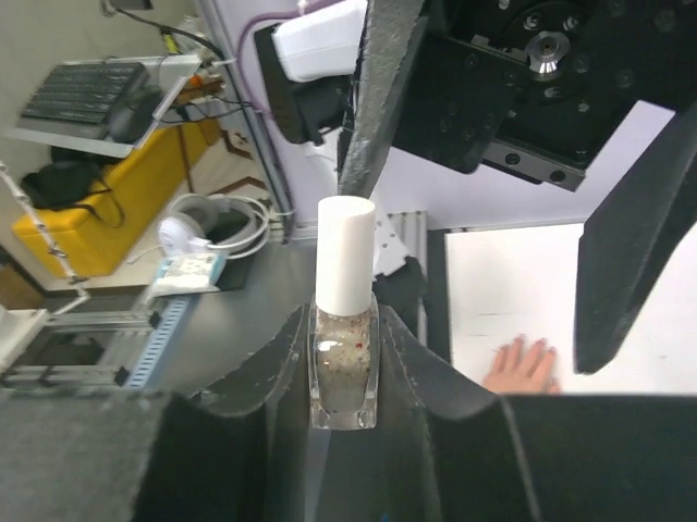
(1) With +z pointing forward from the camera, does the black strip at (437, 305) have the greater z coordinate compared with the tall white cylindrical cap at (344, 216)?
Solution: yes
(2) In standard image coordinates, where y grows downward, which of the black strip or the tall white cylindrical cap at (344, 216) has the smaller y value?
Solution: the tall white cylindrical cap
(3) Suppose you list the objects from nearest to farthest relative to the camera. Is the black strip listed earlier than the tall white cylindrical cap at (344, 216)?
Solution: no
